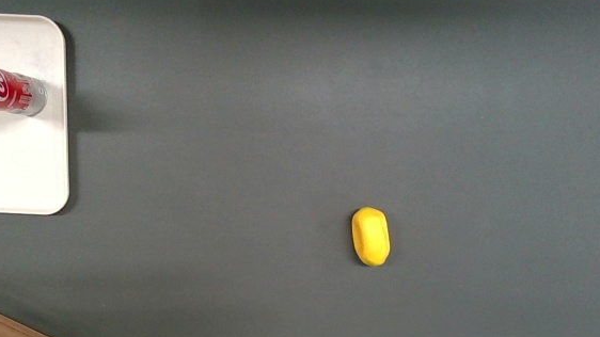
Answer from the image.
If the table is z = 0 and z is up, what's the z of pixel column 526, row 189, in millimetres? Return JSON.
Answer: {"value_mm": 0}
